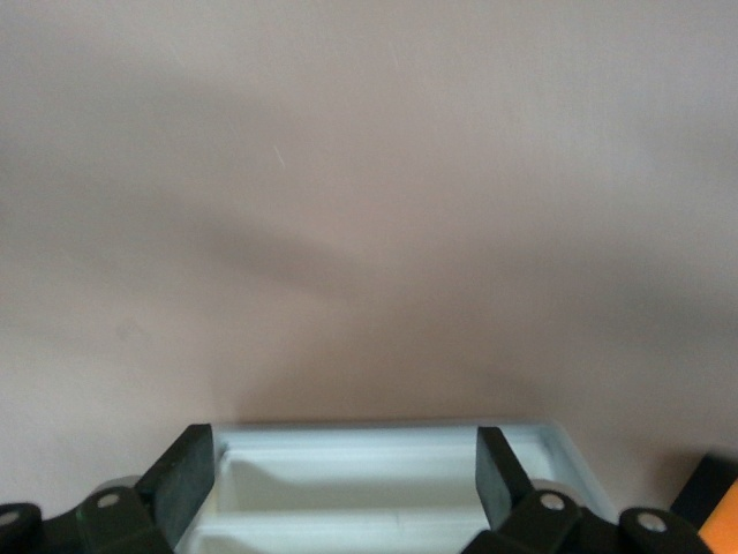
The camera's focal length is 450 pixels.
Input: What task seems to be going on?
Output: The gripper seems to be positioned over a white container, perhaps to pick it up or reach into it, though the exact task isn't clear.
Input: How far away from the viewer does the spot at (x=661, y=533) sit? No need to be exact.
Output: 9 centimetres
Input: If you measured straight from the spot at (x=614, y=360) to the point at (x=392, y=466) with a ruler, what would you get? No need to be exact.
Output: 19 centimetres
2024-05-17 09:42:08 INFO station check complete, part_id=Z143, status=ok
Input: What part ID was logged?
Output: The logged part ID is Z143.
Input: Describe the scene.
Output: A white, tray-like container with a raised divider sits at the bottom of the view on a plain, pale beige surface. Black gripper fingers with metal screws reach in from both lower corners, and part of an orange and black object shows at the lower right. Soft shadows fall across the otherwise empty surface.
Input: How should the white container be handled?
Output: Grip it gently by its rim or divider and keep it level while lifting.
